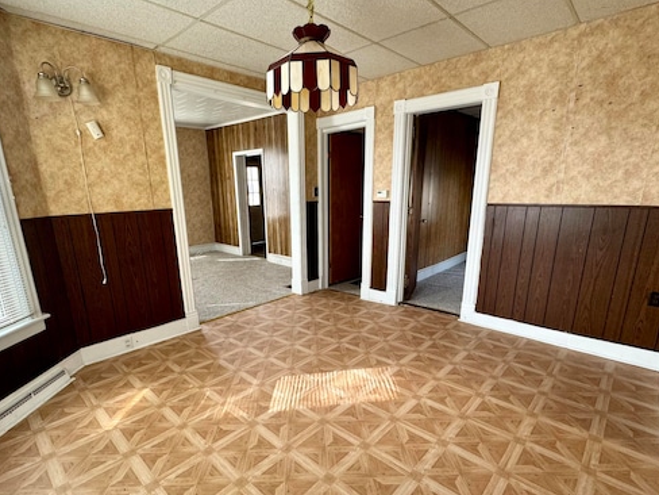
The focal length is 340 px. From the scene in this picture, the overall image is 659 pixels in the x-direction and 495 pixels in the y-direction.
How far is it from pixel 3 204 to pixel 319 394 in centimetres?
242

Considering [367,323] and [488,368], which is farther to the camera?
[367,323]

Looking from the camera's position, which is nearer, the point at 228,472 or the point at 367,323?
the point at 228,472

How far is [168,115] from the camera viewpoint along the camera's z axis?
121 inches

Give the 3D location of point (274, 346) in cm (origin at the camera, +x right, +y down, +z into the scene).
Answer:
(-51, 92, 304)

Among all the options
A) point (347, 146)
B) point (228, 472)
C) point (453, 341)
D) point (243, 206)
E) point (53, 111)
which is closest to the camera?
point (228, 472)

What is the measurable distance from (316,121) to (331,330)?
2.62 meters

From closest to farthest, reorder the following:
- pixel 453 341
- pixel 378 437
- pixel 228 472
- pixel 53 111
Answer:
pixel 228 472
pixel 378 437
pixel 53 111
pixel 453 341

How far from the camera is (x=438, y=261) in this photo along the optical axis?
19.3 ft

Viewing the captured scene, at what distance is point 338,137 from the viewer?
4.67 meters

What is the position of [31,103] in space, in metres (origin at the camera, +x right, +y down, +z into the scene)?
(-2.09, -0.99, 2.37)

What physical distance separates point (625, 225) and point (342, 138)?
123 inches

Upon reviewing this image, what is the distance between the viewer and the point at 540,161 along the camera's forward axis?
10.2 ft

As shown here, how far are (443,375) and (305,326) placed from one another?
145 centimetres

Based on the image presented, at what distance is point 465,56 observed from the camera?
340cm

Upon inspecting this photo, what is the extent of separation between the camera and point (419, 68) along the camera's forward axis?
12.1 feet

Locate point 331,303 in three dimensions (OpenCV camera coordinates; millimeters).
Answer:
(9, 716, 4219)

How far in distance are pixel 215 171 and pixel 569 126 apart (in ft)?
20.6

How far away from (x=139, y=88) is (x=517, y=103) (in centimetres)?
322

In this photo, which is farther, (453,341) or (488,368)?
(453,341)

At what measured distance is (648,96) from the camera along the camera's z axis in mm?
2678

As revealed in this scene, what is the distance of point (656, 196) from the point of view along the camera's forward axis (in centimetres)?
269

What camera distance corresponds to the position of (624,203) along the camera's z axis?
2797 millimetres
